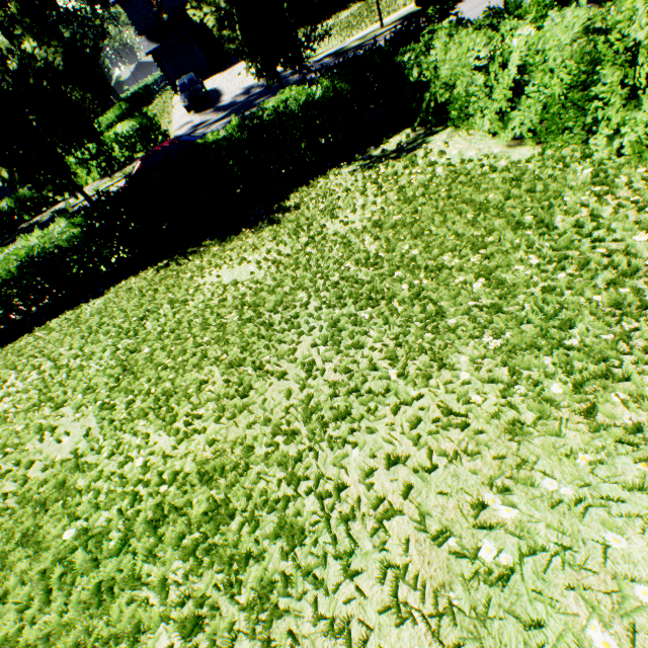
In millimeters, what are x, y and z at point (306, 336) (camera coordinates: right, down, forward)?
(-202, 144, 3691)

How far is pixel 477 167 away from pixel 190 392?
5.12 meters

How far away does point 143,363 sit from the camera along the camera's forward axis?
4.68 meters

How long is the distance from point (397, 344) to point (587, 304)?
1446 mm

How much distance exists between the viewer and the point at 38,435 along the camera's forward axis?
14.6ft

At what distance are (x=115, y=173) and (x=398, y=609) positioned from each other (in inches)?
1011

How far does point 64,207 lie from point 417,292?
79.6 feet

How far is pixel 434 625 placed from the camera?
53.1 inches

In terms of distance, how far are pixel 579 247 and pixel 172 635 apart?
4.19 meters

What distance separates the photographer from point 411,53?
22.6 feet

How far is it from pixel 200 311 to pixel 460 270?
383cm

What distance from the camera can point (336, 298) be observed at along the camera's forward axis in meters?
3.88

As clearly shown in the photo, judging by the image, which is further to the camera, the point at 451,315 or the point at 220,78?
the point at 220,78

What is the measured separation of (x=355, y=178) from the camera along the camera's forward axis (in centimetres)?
669

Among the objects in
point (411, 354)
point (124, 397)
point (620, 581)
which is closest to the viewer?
point (620, 581)

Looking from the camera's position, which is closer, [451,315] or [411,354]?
[411,354]

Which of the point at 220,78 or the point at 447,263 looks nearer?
the point at 447,263

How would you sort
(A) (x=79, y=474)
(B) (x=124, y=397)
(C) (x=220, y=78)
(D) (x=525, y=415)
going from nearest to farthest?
1. (D) (x=525, y=415)
2. (A) (x=79, y=474)
3. (B) (x=124, y=397)
4. (C) (x=220, y=78)

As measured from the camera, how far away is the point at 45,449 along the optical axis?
13.5 feet

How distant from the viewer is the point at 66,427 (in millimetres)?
4324

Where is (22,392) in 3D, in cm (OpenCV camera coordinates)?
(-540, 123, 581)

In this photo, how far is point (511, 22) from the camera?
4.30m

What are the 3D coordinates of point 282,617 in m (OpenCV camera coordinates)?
(-0.22, 1.54, 1.70)
